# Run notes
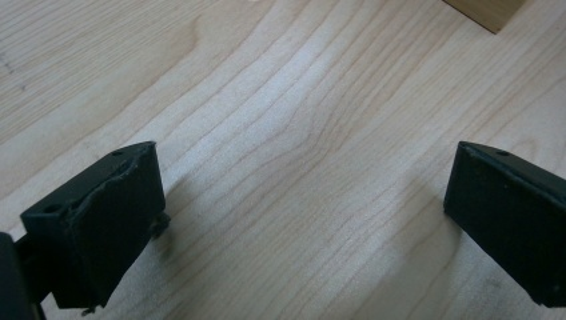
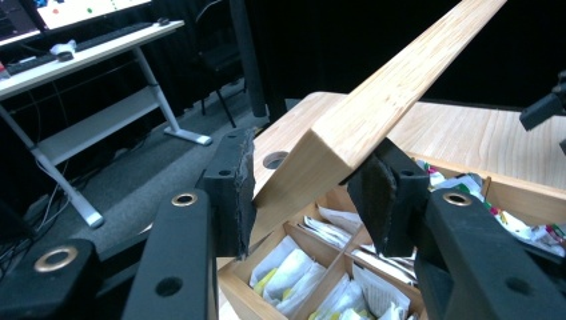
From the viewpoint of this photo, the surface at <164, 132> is 2137 mm away.
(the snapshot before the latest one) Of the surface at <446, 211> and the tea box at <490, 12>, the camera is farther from the tea box at <490, 12>.
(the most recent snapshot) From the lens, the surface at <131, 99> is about 1870 mm away.
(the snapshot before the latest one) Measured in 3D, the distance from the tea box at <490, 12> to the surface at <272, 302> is 140 mm.
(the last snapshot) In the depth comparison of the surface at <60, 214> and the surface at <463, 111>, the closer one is the surface at <463, 111>.
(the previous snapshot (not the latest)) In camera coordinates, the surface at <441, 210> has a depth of 95 mm.
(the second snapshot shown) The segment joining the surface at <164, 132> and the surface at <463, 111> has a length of 2031 mm.
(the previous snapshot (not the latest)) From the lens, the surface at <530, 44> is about 122 mm away.
